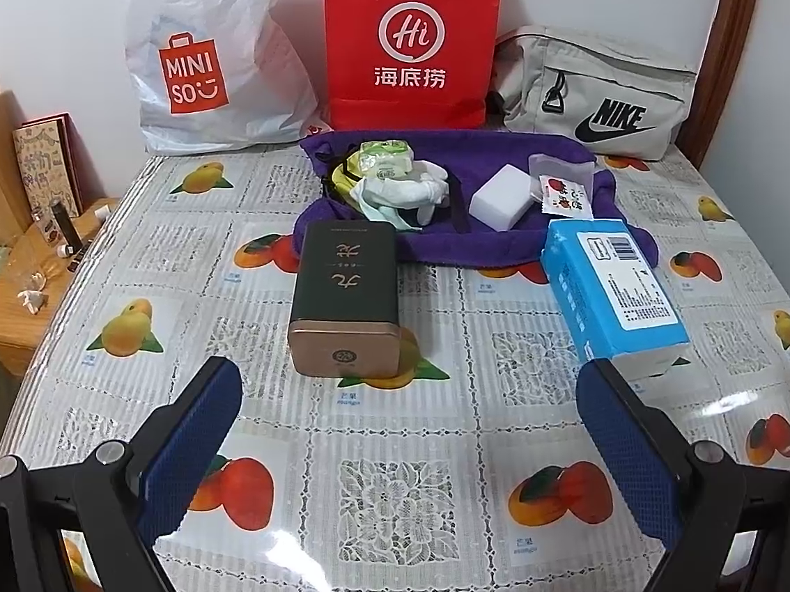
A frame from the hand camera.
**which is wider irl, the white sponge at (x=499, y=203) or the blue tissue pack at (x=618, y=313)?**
the blue tissue pack

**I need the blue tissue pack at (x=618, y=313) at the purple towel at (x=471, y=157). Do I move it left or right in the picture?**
left

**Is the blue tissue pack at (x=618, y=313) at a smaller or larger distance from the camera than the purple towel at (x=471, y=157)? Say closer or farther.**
closer

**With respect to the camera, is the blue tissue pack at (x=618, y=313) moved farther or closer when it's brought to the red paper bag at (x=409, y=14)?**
farther

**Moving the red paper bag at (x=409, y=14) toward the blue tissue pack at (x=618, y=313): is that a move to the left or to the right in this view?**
right

